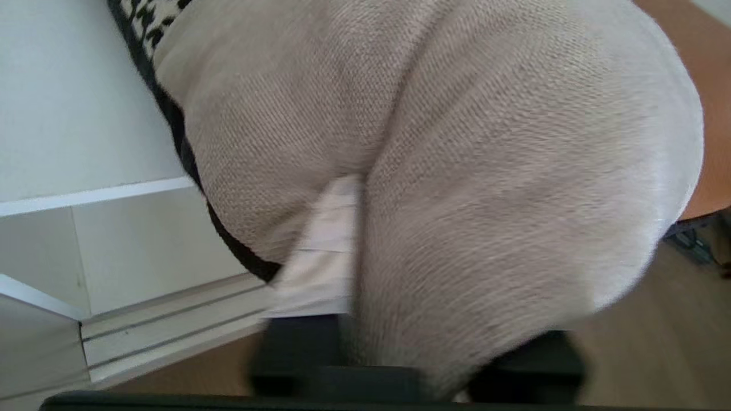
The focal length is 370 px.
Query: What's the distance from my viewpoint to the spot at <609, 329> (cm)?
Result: 119.6 cm
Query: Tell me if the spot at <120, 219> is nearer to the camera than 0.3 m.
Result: no
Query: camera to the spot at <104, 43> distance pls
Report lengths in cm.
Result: 26.1 cm
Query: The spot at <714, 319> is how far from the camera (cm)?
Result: 147.6 cm
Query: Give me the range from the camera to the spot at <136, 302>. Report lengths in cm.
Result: 60.6 cm
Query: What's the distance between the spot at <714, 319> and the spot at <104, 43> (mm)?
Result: 2074 mm
